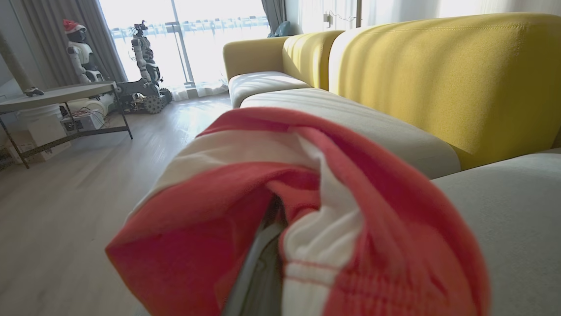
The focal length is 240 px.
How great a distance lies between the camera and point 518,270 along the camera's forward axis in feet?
0.91

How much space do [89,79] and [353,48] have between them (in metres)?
2.99

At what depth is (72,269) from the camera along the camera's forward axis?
2.869 ft

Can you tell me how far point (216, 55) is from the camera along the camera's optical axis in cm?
354.3

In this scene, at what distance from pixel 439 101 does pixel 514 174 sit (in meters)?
0.34

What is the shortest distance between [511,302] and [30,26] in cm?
418.9

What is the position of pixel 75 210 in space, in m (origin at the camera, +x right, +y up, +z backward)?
(-0.992, -0.257, -1.209)

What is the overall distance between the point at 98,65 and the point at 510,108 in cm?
377.4

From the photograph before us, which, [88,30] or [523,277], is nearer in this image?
[523,277]

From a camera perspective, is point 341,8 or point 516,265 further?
point 341,8

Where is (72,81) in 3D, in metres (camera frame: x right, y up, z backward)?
(-2.521, 0.926, -2.960)

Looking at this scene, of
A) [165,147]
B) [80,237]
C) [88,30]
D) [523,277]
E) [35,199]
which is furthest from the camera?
[88,30]

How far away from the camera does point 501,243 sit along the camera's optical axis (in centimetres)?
31.5

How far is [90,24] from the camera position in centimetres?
287.5

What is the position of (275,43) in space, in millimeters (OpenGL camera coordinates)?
(-51, 1214, -2564)

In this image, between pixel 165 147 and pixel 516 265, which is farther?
pixel 165 147

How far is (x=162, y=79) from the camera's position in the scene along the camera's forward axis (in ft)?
10.19

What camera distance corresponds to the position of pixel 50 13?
8.798 feet

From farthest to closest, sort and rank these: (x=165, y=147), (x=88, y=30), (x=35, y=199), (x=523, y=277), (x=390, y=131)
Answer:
(x=88, y=30) > (x=165, y=147) > (x=35, y=199) > (x=390, y=131) > (x=523, y=277)

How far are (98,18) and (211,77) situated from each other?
1449mm

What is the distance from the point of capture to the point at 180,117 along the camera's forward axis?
8.476 feet

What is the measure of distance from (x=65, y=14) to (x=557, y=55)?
4.08 meters

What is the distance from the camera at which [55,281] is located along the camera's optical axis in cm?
83.4
